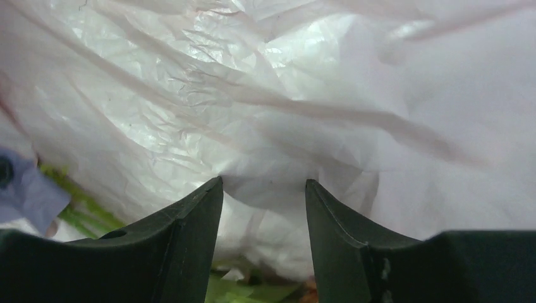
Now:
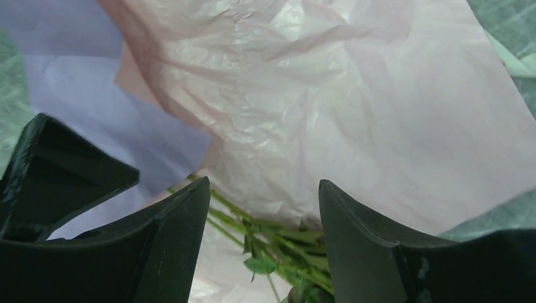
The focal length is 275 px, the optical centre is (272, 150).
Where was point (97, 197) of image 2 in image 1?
moved
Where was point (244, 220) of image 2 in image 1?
hidden
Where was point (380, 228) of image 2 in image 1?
on the gripper
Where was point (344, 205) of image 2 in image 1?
on the gripper
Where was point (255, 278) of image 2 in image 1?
out of view
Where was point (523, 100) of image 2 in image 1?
out of view
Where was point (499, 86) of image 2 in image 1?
out of view
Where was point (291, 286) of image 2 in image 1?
out of view
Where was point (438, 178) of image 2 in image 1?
hidden
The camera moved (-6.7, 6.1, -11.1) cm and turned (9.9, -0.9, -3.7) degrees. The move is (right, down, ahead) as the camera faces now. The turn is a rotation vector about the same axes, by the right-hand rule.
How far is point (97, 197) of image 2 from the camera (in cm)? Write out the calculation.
Same point in image 1: it moved, so can't triangulate
Depth by eye ≈ 17.6 cm
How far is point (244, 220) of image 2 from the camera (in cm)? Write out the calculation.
Same point in image 1: hidden, so can't triangulate
Depth by eye ≈ 30.3 cm
